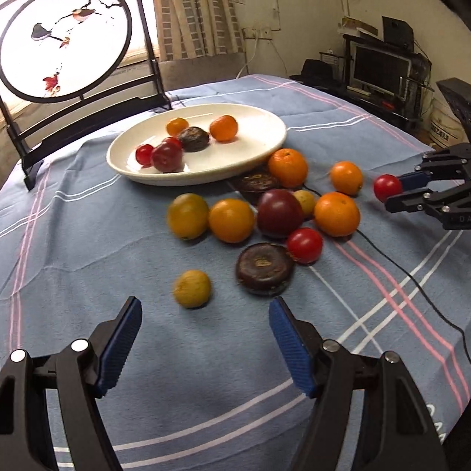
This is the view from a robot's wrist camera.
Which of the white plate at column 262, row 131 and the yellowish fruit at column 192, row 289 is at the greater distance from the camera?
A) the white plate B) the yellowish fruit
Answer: A
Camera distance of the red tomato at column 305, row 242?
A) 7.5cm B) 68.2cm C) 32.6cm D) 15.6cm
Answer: D
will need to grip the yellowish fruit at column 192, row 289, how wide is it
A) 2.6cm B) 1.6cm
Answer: A
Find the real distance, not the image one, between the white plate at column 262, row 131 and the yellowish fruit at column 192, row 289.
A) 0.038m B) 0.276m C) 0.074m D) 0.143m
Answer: B
